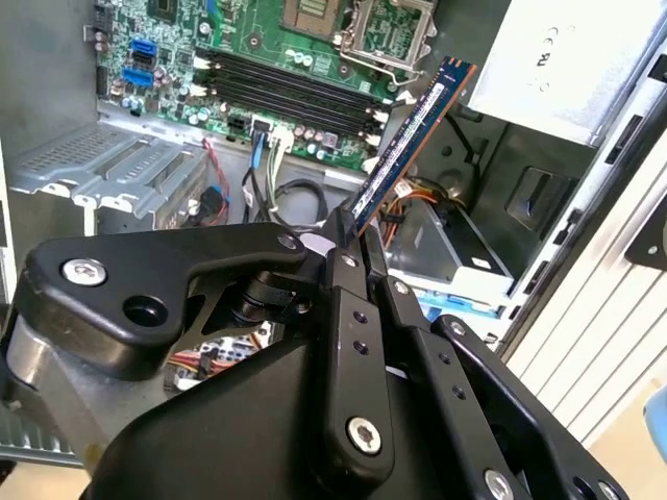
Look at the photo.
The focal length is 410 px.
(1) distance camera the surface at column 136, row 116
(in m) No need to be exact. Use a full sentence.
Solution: The surface at column 136, row 116 has a depth from the camera of 0.36 m.
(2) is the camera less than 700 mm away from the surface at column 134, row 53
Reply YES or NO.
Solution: YES
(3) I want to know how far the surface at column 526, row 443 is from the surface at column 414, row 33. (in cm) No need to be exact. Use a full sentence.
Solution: The segment joining the surface at column 526, row 443 and the surface at column 414, row 33 has a length of 32 cm.
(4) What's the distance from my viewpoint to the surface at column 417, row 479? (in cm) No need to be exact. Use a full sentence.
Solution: The distance between the lens and the surface at column 417, row 479 is 7 cm.
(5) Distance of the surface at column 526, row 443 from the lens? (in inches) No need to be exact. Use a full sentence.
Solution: The z-distance from the camera to the surface at column 526, row 443 is 3 in.
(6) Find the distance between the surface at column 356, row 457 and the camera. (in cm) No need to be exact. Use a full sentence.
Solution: Looking through the camera, the surface at column 356, row 457 is about 6 cm away.
